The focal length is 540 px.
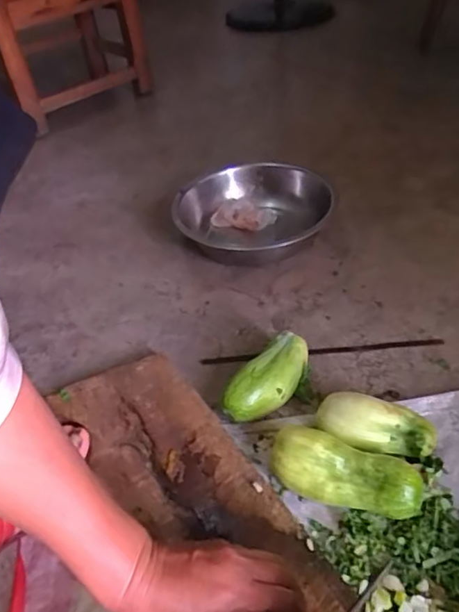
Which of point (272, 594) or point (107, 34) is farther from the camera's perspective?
point (107, 34)

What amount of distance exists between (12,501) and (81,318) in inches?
16.98

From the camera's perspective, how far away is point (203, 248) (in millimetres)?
843

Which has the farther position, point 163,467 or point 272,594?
point 163,467

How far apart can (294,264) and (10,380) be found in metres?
0.535

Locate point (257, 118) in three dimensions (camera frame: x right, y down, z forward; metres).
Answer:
(0.070, -0.463, 1.295)

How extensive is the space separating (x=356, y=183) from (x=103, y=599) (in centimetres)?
82.7

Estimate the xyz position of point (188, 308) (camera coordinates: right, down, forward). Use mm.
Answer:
(-58, 2, 760)

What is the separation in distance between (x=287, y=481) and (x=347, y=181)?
25.23 inches

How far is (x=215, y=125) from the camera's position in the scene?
1327 millimetres

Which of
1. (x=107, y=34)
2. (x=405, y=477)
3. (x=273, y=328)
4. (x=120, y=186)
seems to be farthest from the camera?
(x=107, y=34)

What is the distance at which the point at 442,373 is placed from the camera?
25.15 inches

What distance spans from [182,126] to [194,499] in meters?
1.060

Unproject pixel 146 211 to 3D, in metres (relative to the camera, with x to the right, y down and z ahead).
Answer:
(-0.148, -0.169, 0.951)

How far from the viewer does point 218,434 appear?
577mm

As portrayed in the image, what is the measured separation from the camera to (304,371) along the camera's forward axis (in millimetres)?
621

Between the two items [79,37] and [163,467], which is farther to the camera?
[79,37]

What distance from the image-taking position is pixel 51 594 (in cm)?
49.8

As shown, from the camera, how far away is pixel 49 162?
1167 mm

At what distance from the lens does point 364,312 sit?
0.726 metres

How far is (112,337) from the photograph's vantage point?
73.3 centimetres

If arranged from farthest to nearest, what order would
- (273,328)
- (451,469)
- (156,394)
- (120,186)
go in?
(120,186) > (273,328) > (156,394) > (451,469)

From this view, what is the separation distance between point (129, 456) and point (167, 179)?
66.9cm
